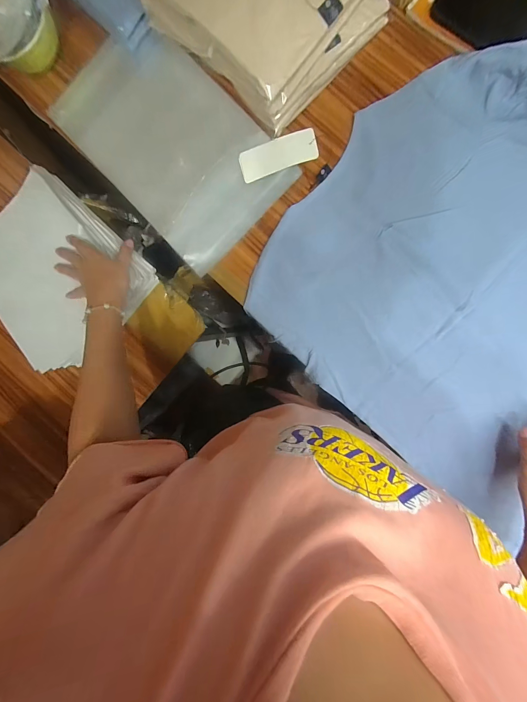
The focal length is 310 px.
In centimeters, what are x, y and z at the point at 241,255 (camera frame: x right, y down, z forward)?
(-3.7, -15.6, 50.2)

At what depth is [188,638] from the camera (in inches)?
4.31

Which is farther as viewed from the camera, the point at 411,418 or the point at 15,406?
the point at 15,406

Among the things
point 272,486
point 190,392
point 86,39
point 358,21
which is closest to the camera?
point 272,486

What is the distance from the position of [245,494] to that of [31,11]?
0.71 metres

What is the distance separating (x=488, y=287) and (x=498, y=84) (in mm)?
267

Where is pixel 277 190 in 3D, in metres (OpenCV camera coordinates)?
(0.022, -0.254, 0.485)

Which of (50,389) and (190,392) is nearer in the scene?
(50,389)

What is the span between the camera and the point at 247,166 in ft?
1.61

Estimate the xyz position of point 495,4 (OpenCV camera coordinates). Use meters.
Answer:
(0.323, -0.483, 0.428)

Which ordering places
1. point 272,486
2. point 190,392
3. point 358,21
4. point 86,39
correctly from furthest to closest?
point 190,392, point 86,39, point 358,21, point 272,486

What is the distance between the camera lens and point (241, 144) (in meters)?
0.49

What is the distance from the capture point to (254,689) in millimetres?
106

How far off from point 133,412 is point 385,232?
442mm

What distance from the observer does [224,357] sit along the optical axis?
136.5 cm

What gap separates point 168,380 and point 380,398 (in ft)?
3.27

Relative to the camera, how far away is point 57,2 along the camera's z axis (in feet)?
1.69

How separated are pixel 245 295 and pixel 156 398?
92.8 centimetres

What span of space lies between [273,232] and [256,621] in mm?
472

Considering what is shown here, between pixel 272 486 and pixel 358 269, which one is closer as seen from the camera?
pixel 272 486

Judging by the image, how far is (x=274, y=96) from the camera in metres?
0.39

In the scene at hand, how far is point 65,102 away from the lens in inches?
20.51

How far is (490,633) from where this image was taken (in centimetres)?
16.8
